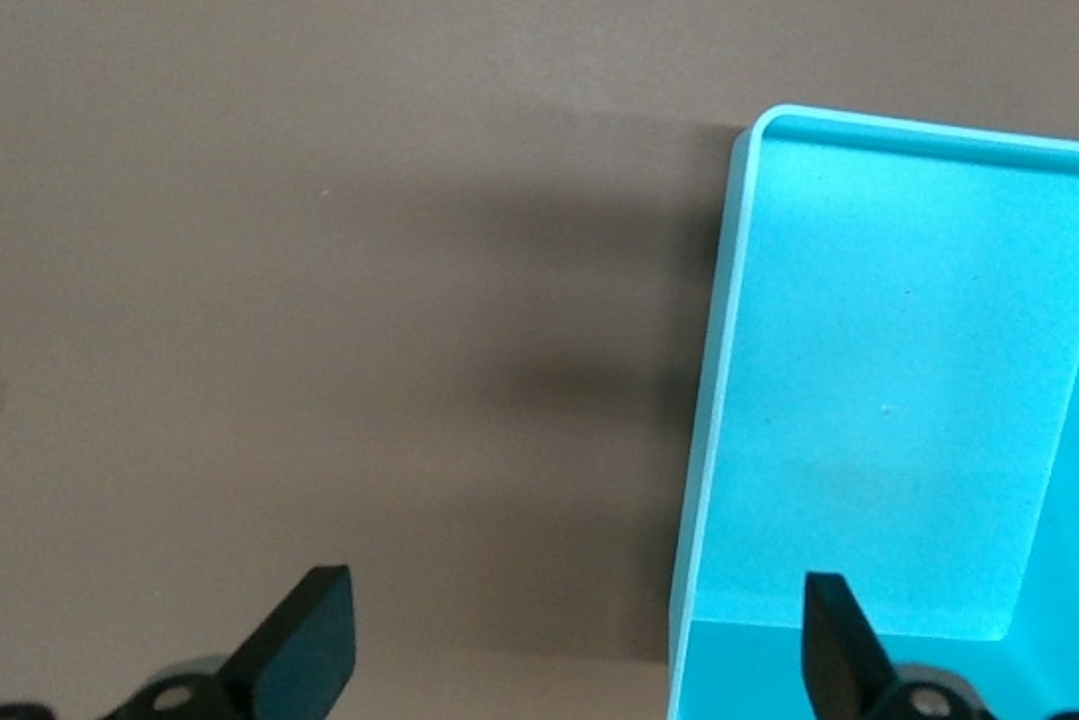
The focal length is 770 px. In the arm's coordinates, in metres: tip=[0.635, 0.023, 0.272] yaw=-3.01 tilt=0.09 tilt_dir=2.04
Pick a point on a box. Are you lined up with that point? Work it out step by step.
Box: pixel (980, 340)
Spot straight below the gripper: (596, 319)
Error right in the picture ≈ 0.223 m
Error up in the picture ≈ -0.016 m
Picture right, in the arm's axes = (cos(yaw), sin(yaw)) = (cos(-3.01), sin(-3.01)) = (-0.991, -0.131)
Picture up, in the arm's axes = (-sin(yaw), cos(yaw)) = (0.131, -0.991)
Move = error right * picture right + error up * picture up = 0.223 * (-0.991, -0.131) + (-0.016) * (0.131, -0.991) = (-0.223, -0.013) m
Target = tip + move = (0.635, 0.023) + (-0.223, -0.013) = (0.412, 0.010) m
Length of the move = sqrt((-0.223)^2 + (-0.013)^2) = 0.223 m
Lined up (within 0.02 m)? 0.223 >= 0.02, so no
